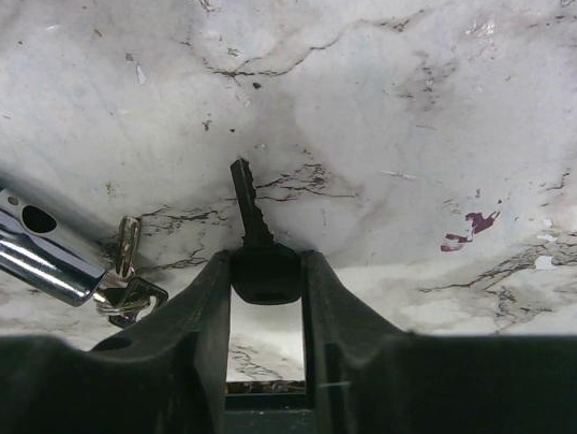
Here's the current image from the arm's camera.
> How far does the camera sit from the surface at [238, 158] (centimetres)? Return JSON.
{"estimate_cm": 12.6}
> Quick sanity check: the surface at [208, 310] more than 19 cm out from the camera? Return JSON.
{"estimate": false}
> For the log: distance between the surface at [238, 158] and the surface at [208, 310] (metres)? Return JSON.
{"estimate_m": 0.049}
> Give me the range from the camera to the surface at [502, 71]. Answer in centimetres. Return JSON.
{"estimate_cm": 10.8}
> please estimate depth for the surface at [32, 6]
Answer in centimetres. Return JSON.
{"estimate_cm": 10.0}
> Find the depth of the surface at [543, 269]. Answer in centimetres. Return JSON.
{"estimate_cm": 15.2}
